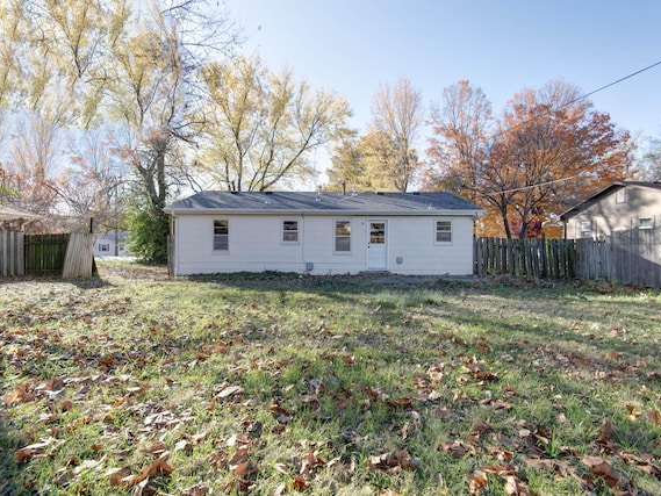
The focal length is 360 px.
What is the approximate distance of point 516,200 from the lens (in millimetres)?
24050

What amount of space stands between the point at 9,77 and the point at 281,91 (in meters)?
14.5

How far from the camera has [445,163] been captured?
25.1 metres

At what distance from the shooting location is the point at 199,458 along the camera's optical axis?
2.20m

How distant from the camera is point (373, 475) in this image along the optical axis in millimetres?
2085

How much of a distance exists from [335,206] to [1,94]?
15.6 meters

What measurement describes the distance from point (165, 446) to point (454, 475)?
179cm

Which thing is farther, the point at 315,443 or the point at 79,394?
the point at 79,394

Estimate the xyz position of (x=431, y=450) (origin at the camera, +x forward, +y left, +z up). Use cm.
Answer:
(232, -65, -129)

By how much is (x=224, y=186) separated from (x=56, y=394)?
24660 millimetres

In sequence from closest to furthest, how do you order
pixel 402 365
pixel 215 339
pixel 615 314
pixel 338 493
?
pixel 338 493
pixel 402 365
pixel 215 339
pixel 615 314

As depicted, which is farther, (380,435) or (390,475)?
(380,435)

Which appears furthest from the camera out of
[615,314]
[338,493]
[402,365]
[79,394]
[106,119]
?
[106,119]

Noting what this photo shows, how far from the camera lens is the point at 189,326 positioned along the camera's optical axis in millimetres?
5299

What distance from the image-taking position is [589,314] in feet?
22.1

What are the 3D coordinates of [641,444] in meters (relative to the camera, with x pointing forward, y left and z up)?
(2.42, -2.08, -1.31)

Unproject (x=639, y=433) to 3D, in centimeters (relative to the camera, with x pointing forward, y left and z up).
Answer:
(254, -217, -130)

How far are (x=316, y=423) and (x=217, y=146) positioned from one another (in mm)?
24620

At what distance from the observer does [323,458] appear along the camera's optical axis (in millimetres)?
2229

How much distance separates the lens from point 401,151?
2779 cm

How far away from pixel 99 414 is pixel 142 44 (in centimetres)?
2112

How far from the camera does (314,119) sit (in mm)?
25988

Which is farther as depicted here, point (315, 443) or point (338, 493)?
point (315, 443)
